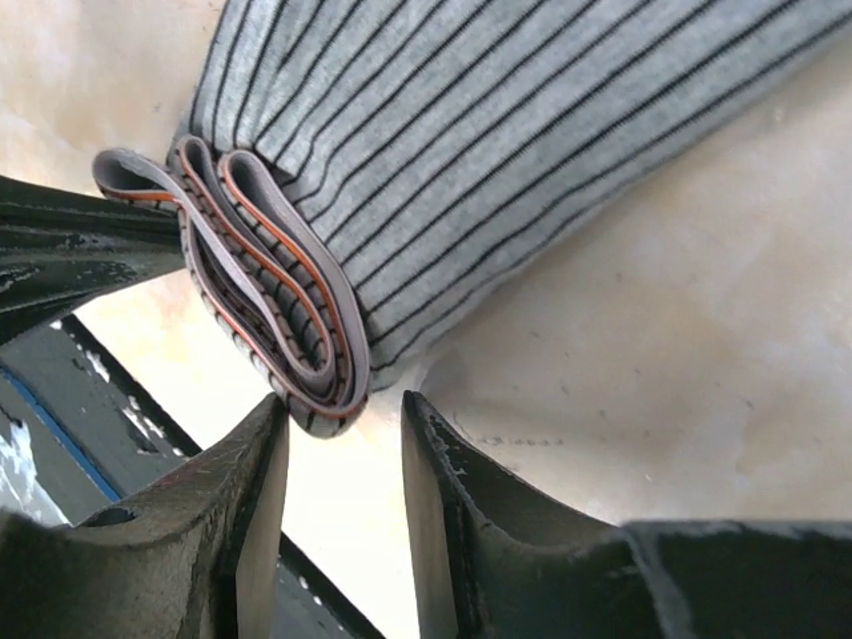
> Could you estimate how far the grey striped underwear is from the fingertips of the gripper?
About 68 millimeters
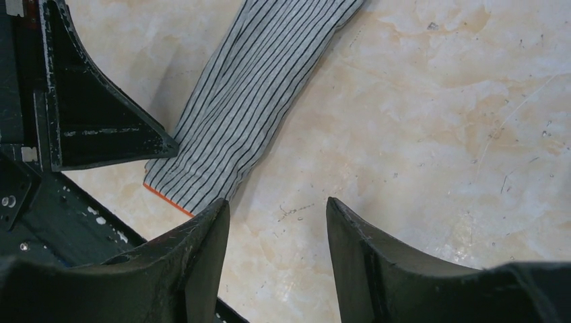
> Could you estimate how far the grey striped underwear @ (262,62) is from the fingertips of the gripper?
About 134 millimeters
